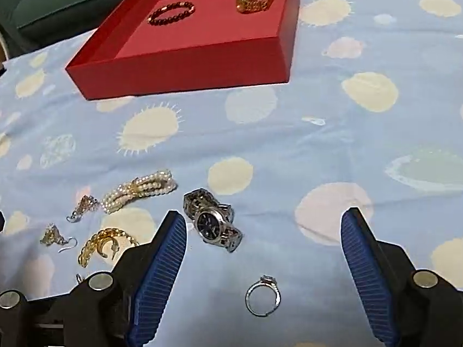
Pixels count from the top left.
Prompt: how wide would u say the silver watch is
(Unit: cm) Digits only.
Response: 2.8

Prompt: How far is the jewelry near (153, 20) from where the picture was taken (cm)? Digits only.
Response: 44.2

Prompt: Which object, the silver watch or the red box, has more distance to the camera?
Response: red box

